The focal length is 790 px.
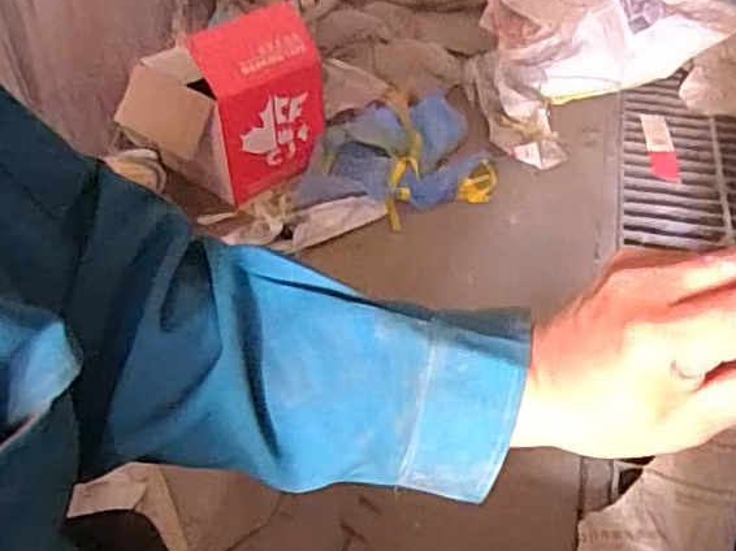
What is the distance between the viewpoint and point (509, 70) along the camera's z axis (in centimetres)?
160.0

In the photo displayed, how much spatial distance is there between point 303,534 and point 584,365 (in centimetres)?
62.2

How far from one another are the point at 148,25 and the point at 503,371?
1449 millimetres

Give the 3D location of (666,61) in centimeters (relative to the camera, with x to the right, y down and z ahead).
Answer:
(64.1, -45.6, 164.9)

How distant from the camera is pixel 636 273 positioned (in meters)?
0.335

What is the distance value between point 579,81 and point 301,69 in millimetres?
657

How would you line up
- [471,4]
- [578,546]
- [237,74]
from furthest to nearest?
1. [471,4]
2. [237,74]
3. [578,546]

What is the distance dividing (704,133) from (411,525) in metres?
1.045

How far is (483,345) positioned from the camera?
379mm

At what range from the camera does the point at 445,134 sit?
1510 mm

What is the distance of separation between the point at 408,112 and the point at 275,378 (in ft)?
3.926

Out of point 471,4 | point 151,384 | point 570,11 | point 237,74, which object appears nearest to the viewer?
point 151,384

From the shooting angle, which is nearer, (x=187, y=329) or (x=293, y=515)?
(x=187, y=329)

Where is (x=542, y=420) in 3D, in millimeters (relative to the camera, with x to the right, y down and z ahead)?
(85, 70, 376)

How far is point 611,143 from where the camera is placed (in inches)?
58.57

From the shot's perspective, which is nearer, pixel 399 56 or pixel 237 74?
pixel 237 74

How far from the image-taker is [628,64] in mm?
1667

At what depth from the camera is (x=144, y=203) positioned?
40.8cm

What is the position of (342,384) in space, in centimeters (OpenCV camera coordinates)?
(-1.1, 5.2, 38.4)

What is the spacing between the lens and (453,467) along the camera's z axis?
1.315 feet

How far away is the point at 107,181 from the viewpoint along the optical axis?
15.78 inches

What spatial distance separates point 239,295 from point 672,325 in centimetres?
20.3
